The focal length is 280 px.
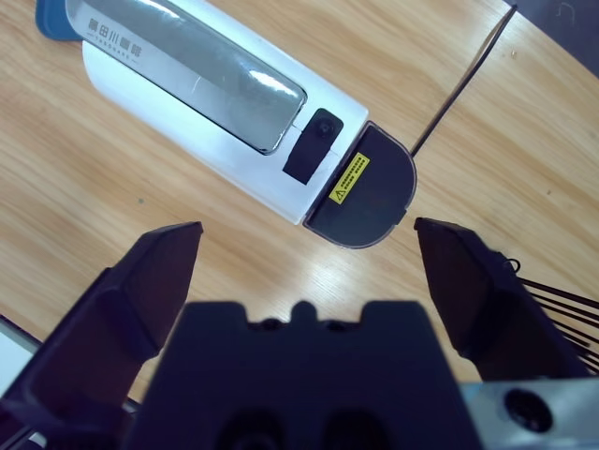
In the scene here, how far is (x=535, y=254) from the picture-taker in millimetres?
418

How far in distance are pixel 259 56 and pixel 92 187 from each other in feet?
1.166

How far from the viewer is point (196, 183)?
0.400 meters

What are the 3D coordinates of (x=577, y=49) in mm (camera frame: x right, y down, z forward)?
(1132, -789, 1093)

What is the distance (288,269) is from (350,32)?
1.127 feet

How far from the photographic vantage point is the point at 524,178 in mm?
406

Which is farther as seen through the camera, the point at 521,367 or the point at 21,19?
the point at 21,19

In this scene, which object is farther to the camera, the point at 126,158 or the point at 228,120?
the point at 126,158

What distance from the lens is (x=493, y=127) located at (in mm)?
397

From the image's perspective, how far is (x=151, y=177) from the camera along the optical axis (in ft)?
1.308

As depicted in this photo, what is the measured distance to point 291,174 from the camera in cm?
19.0

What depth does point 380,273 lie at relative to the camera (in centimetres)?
41.8

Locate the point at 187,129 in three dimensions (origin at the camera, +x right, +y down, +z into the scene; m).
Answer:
(-0.084, -0.077, 0.196)

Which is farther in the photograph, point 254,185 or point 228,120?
point 254,185

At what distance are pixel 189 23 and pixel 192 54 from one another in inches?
0.84

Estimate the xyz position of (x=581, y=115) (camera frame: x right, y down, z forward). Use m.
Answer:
(0.407, -0.181, 0.397)

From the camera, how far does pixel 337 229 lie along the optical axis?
0.242 m

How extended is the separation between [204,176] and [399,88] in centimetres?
30.3

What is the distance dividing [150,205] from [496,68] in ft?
1.749

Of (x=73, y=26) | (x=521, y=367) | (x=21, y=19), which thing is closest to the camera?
(x=521, y=367)

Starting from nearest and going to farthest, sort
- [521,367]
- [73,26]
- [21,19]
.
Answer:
[521,367] → [73,26] → [21,19]

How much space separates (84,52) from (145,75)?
5.0 centimetres

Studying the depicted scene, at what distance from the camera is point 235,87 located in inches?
7.09
